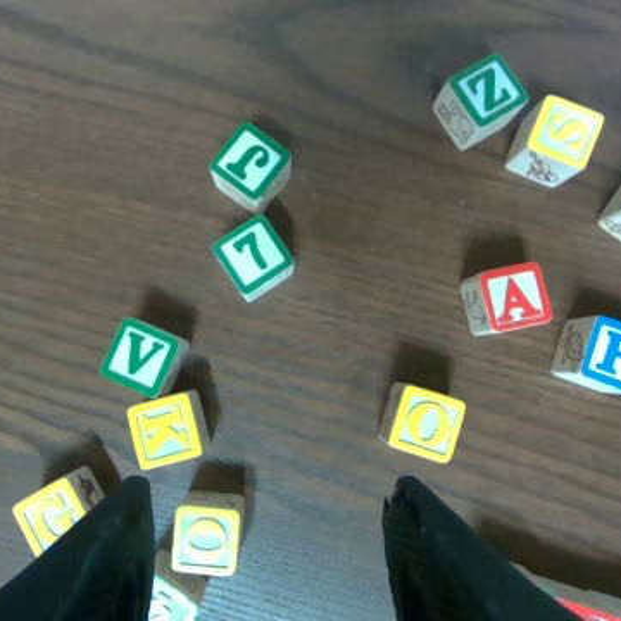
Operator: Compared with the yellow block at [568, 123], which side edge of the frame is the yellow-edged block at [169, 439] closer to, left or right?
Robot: Left
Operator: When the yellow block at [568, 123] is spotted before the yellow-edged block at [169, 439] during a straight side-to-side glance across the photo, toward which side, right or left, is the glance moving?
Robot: Left
